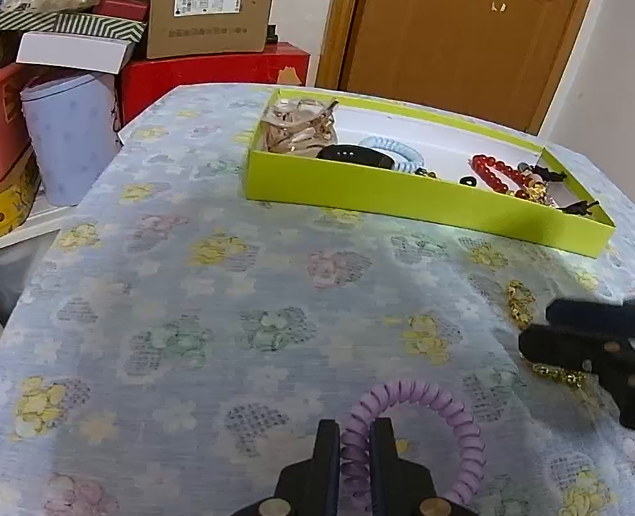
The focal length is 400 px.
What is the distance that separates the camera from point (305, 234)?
226 mm

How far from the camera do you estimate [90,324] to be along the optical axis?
15.8 cm

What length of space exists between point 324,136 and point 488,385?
220mm

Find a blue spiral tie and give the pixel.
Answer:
(397, 150)

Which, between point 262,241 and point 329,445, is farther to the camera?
point 262,241

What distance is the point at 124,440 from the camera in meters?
0.120

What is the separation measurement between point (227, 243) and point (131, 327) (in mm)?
72

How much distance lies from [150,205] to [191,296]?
0.291 ft

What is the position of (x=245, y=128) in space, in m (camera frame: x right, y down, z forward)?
(-0.065, -0.118, 0.342)

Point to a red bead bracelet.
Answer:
[497,175]

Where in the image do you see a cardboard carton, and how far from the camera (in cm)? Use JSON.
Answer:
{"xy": [210, 0], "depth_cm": 64.7}

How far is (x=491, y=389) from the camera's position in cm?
15.7

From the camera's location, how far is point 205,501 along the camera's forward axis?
108mm

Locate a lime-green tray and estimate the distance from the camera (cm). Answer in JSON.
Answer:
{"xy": [423, 201], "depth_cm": 24.6}

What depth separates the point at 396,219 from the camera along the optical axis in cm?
25.3

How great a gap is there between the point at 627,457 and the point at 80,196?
2.840 feet

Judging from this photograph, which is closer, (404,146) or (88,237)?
(88,237)

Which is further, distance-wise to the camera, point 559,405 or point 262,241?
point 262,241

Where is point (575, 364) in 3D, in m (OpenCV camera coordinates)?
(0.110, 0.042, 0.139)

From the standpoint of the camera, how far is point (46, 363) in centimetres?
13.8

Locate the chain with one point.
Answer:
(520,301)

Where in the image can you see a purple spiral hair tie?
(423, 420)

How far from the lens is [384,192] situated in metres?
0.243
